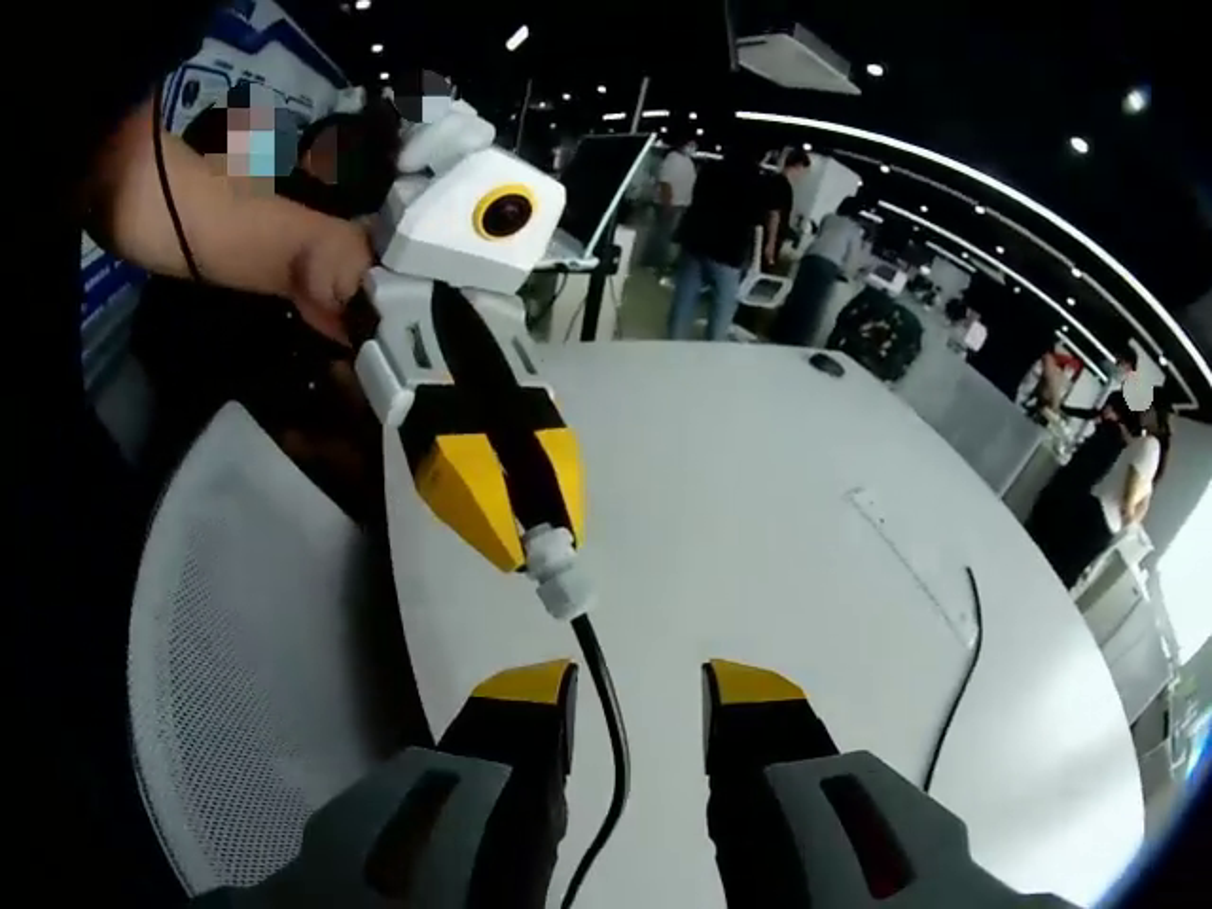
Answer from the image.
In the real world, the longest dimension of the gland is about 3 cm.
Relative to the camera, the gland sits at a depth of 12 cm.
